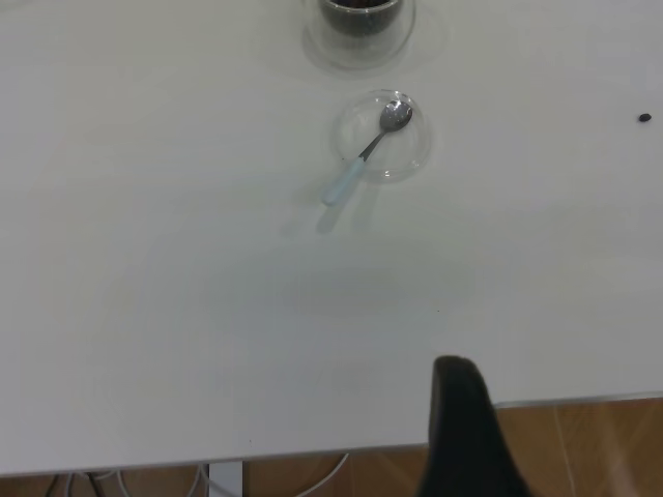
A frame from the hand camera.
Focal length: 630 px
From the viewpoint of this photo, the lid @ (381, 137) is 56.0 cm away.
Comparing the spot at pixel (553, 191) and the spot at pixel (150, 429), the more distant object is the spot at pixel (553, 191).
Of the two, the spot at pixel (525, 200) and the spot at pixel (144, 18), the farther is the spot at pixel (144, 18).
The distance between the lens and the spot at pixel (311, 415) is 45.9 cm.
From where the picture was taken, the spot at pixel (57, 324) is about 49.1 cm away.
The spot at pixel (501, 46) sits 60.2 cm from the camera.
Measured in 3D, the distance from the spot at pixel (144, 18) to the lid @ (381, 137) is 26.7 cm.
